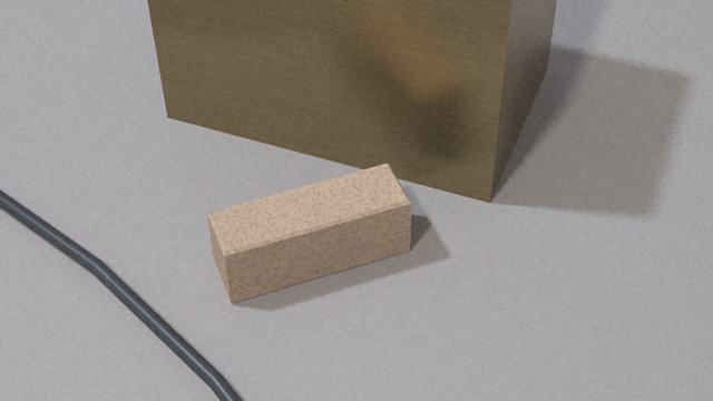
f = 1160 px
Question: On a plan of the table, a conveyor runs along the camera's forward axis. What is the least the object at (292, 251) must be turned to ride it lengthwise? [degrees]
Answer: roughly 70°

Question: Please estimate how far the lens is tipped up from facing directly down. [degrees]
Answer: roughly 44°

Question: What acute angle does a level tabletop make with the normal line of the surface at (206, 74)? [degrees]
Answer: roughly 0°

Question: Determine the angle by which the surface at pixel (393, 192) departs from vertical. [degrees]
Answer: roughly 90°

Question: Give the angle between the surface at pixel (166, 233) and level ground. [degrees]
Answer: roughly 0°

